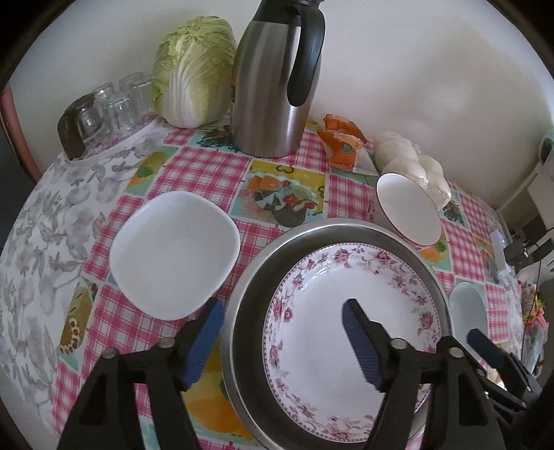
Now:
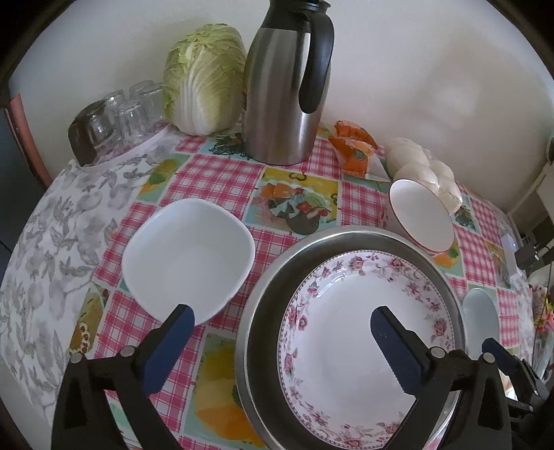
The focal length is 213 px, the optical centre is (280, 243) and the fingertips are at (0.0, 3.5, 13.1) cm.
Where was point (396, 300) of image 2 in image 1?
[381, 293]
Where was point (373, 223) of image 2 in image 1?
[359, 217]
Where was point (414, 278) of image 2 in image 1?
[400, 271]
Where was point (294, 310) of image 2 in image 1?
[279, 302]
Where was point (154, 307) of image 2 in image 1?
[142, 301]
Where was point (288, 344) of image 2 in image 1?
[274, 336]
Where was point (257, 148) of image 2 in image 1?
[244, 140]
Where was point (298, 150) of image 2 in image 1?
[286, 142]
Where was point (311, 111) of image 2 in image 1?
[300, 104]
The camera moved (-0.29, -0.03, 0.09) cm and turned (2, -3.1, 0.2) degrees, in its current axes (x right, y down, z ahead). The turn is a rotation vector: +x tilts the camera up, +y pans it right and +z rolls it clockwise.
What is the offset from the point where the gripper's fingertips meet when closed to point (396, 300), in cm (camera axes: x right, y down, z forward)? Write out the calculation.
Match in image 1: (381, 293)
Lens distortion: too large to triangulate
Depth ≈ 19.2 cm
Right of the camera ≈ 12.0 cm
Down from the camera ≈ 5.9 cm
From the fingertips = (right, down, depth) - fingertips = (12.0, 5.9, 19.2) - (0.0, 3.5, 13.1) = (12.0, 2.4, 6.1) cm
Would closing now pinch that exact spot? no
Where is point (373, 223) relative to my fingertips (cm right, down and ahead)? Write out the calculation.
Match in image 1: (359, 217)
Lens distortion: small
Without the rotation = (359, 217) rotated by (-2, 3.1, -0.2) degrees = (372, 224)
Disparity in x = 372 - 373 = -1 px, too small to triangulate
Depth ≈ 28.3 cm
Right of the camera ≈ 13.2 cm
Down from the camera ≈ -2.9 cm
From the fingertips = (right, down, depth) - fingertips = (13.2, -2.9, 28.3) - (0.0, 3.5, 13.1) = (13.2, -6.4, 15.2) cm
Would closing now pinch that exact spot? no
